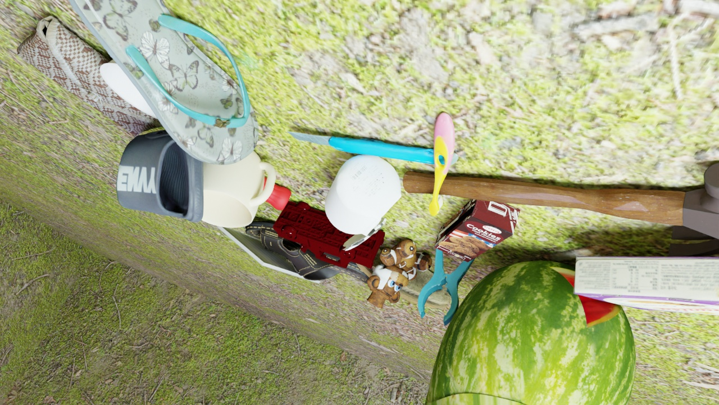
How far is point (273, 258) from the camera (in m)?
1.048
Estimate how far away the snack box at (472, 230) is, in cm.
64.0
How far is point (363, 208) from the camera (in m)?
0.607
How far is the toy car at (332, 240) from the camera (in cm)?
82.8
